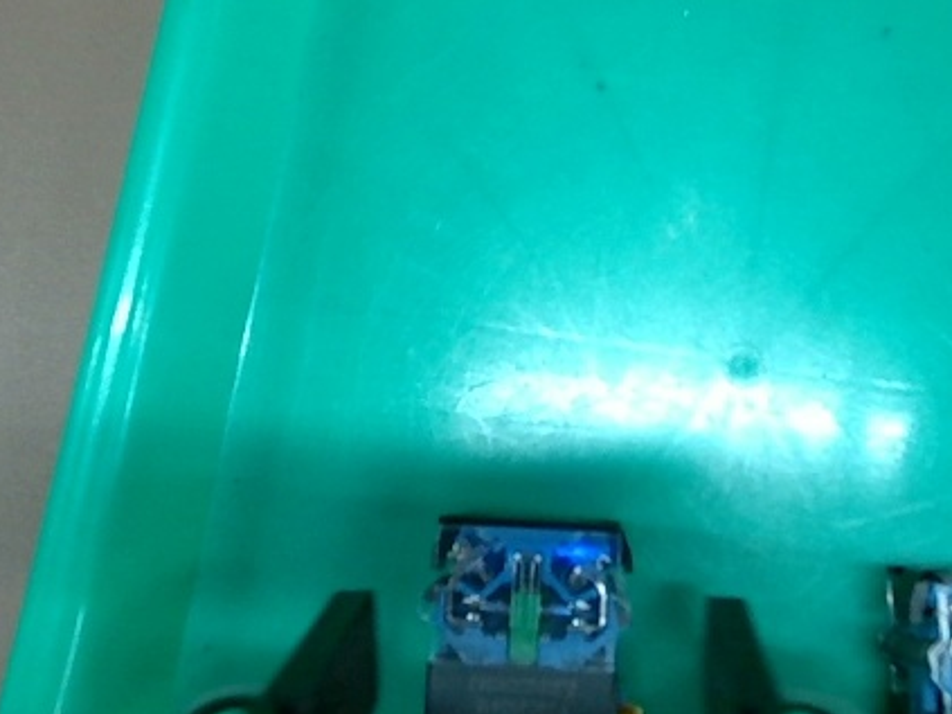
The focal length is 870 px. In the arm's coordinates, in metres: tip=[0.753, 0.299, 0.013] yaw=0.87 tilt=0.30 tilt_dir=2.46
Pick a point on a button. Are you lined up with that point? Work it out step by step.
Button: pixel (525, 647)
Going straight down, the gripper lands at: (544, 640)
Offset right in the image ≈ -0.003 m
Offset up in the image ≈ 0.002 m
Image right, in the arm's axes = (cos(yaw), sin(yaw)) = (cos(0.87), sin(0.87)) = (0.645, 0.764)
Image up, in the arm's axes = (-sin(yaw), cos(yaw)) = (-0.764, 0.645)
Move = offset right × image right + offset up × image up = -0.003 × (0.645, 0.764) + 0.002 × (-0.764, 0.645) = (-0.003, -0.001) m
Target = tip + move = (0.753, 0.299) + (-0.003, -0.001) = (0.750, 0.298) m
Length of the move = √((-0.003)² + (-0.001)²) = 0.003 m
Lined up (within 0.02 m)? 0.003 < 0.02, so yes
